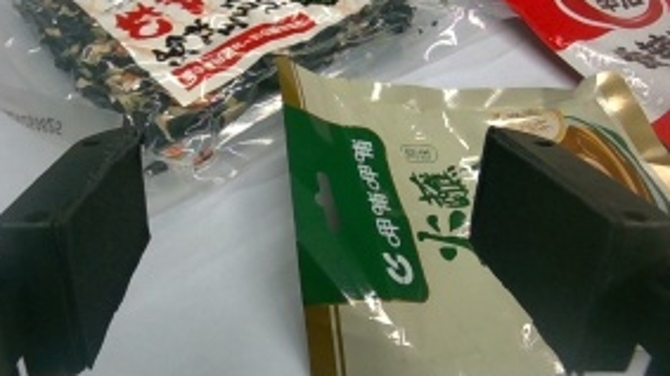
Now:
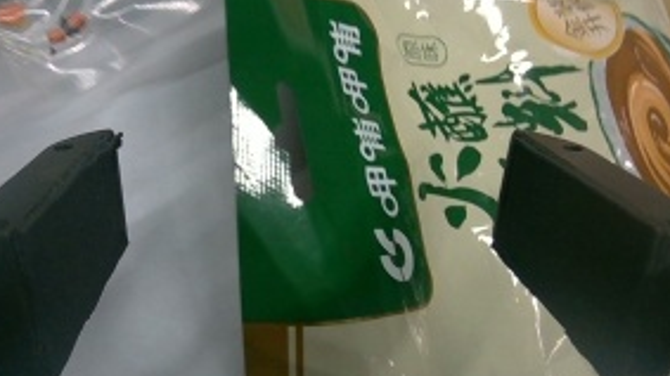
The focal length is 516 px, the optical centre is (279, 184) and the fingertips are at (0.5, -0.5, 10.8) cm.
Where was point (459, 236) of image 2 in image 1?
[451, 265]
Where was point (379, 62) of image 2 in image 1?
[387, 161]
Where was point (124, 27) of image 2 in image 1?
[233, 155]
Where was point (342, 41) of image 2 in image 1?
[360, 150]
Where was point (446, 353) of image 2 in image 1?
[440, 331]
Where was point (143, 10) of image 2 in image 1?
[243, 145]
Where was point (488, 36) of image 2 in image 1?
[468, 142]
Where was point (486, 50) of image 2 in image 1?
[466, 151]
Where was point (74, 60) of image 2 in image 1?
[208, 173]
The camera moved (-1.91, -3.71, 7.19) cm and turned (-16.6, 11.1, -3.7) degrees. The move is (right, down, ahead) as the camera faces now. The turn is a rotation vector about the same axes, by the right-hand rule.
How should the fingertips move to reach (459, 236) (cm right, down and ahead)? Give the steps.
Same point in image 1: (451, 265)
Lens distortion: small
With the camera's turn undone = (451, 265) rotated by (16.6, -11.1, 3.7) degrees = (344, 121)
Disparity in x = 344 - 459 = -115 px
Pixels from centre = 344 - 279 = 65 px
Depth = (focal length * move right - pixels from centre * move ahead) / disparity = (516 * (-1.91) - 65 * 7.19) / (-115) = (-985.56 - 467.35) / (-115) = -1452.91 / (-115) = 12.6 cm
Right of the camera = (x - centre x) * depth / focal length = (459 - 279) * 12.6 / 516 = 4.4 cm
Down from the camera = (y - centre y) * depth / focal length = (236 - 184) * 12.6 / 516 = 1.3 cm
From the fingertips = (right, down, depth) - fingertips = (4.4, 1.3, 12.6) - (0.5, -0.5, 10.8) = (3.9, 1.8, 1.8) cm
Between the fingers? no
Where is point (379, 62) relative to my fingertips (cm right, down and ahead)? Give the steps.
Same point in image 1: (387, 161)
Lens distortion: small
With the camera's turn undone = (387, 161) rotated by (16.6, -11.1, 3.7) degrees = (294, 11)
Disparity in x = 294 - 379 = -85 px
Pixels from centre = 294 - 279 = 15 px
Depth = (focal length * move right - pixels from centre * move ahead) / disparity = (516 * (-1.91) - 15 * 7.19) / (-85) = (-985.56 - 107.85) / (-85) = -1093.41 / (-85) = 12.9 cm
Right of the camera = (x - centre x) * depth / focal length = (379 - 279) * 12.9 / 516 = 2.5 cm
Down from the camera = (y - centre y) * depth / focal length = (62 - 184) * 12.9 / 516 = -3.0 cm
From the fingertips = (right, down, depth) - fingertips = (2.5, -3.0, 12.9) - (0.5, -0.5, 10.8) = (2.0, -2.5, 2.1) cm
Between the fingers? no
